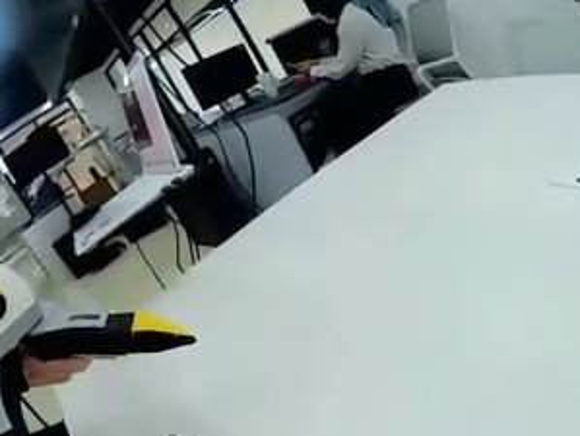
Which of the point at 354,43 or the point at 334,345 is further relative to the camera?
the point at 354,43

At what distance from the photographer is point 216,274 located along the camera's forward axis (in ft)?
1.872

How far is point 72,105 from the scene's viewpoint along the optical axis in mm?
4651

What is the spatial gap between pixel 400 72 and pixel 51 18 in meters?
1.838

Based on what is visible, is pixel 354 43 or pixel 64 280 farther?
pixel 64 280

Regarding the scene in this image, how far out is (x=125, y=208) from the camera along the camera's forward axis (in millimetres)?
755

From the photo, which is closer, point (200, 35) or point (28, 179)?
point (28, 179)

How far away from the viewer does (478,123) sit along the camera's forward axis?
2.323 ft

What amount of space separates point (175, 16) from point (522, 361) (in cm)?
529.0

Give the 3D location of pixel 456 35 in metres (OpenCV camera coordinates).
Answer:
(0.956, -1.026, 1.980)

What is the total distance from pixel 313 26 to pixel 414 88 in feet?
4.988

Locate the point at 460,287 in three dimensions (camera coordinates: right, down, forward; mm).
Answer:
(155, 54, 344)

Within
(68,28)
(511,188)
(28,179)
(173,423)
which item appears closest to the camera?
(173,423)

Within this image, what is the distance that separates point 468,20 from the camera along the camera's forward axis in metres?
1.897

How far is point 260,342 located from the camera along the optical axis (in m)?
0.387

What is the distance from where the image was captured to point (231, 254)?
1.999 feet

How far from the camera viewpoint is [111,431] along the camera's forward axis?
33.8 cm

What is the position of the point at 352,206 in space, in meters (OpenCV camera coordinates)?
(0.090, -0.019, 0.590)

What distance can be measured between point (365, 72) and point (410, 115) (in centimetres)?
128.2

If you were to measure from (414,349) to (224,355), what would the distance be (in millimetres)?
190

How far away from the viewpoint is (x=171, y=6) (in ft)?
14.832

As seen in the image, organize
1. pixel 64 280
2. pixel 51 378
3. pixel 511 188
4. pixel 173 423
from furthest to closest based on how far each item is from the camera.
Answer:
pixel 64 280
pixel 511 188
pixel 173 423
pixel 51 378

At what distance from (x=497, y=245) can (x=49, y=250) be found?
151.32 inches
